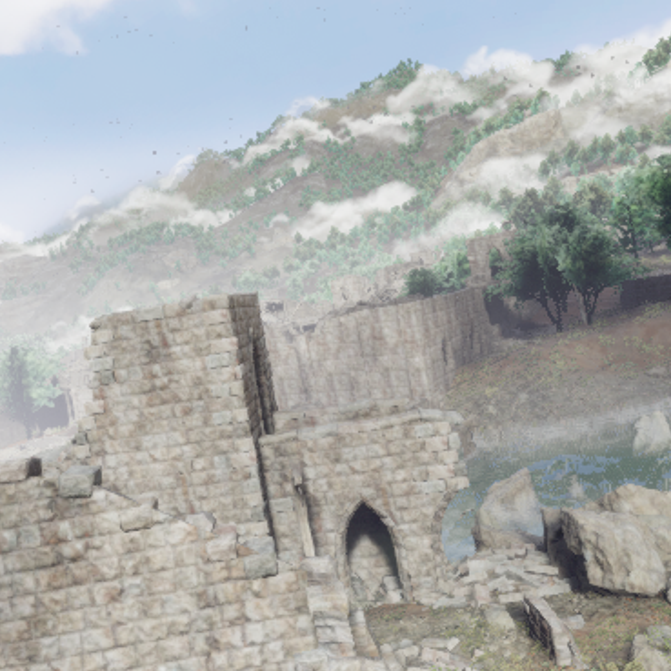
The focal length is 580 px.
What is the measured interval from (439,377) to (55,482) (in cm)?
3687

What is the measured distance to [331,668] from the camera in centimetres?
861

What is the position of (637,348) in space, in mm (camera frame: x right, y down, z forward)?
(21632, 892, 45358)

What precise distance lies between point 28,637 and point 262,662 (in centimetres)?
497

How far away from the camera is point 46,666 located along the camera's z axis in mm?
11889

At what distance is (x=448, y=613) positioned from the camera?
16.6 metres

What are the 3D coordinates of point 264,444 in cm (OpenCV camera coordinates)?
(-228, 337, 1795)

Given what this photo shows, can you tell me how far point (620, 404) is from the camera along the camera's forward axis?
39.5 metres

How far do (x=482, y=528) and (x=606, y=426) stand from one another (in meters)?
19.4

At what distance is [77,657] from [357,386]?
1386 inches

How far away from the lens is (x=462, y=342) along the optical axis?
51773 mm

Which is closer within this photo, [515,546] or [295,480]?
[295,480]

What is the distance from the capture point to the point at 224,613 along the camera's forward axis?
12.4 m

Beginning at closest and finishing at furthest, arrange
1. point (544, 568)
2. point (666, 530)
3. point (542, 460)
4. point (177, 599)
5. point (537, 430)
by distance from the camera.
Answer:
point (177, 599)
point (544, 568)
point (666, 530)
point (542, 460)
point (537, 430)

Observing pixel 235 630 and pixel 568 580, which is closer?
pixel 235 630

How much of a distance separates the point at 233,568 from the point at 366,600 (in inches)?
304

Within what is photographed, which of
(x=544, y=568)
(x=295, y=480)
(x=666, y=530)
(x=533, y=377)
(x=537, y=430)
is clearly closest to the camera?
(x=295, y=480)

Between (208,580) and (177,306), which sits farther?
(177,306)

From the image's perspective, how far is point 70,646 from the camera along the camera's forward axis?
1194cm

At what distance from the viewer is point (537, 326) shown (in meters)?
65.5

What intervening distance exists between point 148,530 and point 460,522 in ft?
67.3

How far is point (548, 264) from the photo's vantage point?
54566mm

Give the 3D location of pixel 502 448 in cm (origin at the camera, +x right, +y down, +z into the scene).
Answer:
(1009, 698, 3787)
